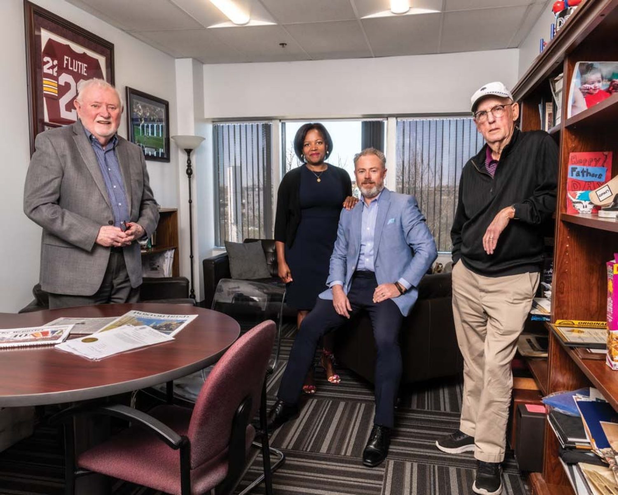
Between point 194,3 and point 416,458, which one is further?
point 194,3

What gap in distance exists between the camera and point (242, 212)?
18.5ft

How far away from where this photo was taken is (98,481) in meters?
1.50

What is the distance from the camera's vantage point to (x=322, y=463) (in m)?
2.21

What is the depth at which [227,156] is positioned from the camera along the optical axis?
5.63 meters

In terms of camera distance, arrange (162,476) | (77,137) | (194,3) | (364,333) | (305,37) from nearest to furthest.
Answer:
(162,476) < (77,137) < (364,333) < (194,3) < (305,37)

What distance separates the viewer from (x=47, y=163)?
208cm

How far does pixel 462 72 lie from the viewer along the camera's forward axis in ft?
15.7

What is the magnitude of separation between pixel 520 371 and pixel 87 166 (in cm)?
222

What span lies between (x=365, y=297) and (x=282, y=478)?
96 centimetres

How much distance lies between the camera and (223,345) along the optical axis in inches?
59.3

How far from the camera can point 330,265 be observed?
2.74 meters

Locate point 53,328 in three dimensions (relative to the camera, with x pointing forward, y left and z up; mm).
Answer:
(1623, 861, -273)

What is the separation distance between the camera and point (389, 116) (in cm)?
511

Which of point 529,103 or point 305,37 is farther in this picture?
point 305,37

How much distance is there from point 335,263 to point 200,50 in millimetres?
3154

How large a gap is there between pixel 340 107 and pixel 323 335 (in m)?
3.21

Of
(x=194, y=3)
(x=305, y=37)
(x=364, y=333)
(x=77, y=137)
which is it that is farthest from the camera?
(x=305, y=37)

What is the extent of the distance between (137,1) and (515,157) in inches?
118

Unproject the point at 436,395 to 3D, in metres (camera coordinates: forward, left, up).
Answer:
(2.95, -0.79, -0.91)

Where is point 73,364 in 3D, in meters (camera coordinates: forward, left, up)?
(1.34, 0.66, -0.32)

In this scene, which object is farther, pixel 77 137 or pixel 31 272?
pixel 31 272

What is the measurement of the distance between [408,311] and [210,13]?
2.85 metres
